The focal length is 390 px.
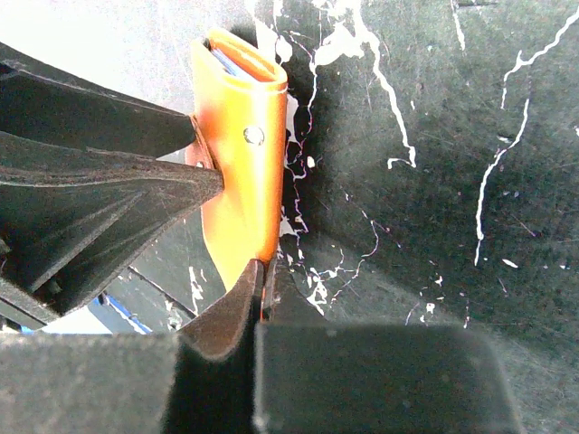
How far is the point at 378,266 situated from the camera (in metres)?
0.158

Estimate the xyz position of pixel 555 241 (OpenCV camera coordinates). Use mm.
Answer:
(77, 7, 113)

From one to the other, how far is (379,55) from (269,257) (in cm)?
7.7

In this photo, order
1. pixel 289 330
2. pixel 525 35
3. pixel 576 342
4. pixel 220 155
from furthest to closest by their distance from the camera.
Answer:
1. pixel 220 155
2. pixel 576 342
3. pixel 525 35
4. pixel 289 330

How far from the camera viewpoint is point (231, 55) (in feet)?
0.459

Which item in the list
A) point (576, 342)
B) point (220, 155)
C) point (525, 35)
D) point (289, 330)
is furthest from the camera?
point (220, 155)

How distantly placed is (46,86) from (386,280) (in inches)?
5.61

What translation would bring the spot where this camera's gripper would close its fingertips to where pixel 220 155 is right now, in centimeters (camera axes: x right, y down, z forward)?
(-1.8, -4.3, 0.2)

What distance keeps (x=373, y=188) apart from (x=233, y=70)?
0.064m

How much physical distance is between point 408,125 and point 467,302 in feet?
0.216

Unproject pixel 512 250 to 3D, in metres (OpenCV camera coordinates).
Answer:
(0.069, 0.010, 0.121)

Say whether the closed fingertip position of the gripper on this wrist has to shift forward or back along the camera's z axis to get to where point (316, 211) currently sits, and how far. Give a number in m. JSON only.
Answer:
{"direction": "forward", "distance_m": 0.018}

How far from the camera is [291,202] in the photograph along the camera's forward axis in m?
0.174

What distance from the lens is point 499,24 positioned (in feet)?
0.333

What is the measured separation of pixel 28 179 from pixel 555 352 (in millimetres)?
163

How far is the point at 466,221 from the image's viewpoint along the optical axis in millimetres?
127

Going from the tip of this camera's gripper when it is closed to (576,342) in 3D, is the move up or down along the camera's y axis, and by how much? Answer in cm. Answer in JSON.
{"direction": "down", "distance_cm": 2.0}

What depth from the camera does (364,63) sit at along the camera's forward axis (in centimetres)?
12.9

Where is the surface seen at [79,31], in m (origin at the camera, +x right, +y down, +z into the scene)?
(-0.125, -0.110, 0.231)

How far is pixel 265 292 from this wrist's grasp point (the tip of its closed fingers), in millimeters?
38

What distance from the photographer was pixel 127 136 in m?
0.161

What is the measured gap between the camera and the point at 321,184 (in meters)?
0.160

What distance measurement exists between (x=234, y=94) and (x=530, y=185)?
0.090 m

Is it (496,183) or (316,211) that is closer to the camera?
(496,183)

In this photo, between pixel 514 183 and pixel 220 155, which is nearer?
pixel 514 183

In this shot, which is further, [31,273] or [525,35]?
[31,273]

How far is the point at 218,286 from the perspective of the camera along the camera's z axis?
24.4 centimetres
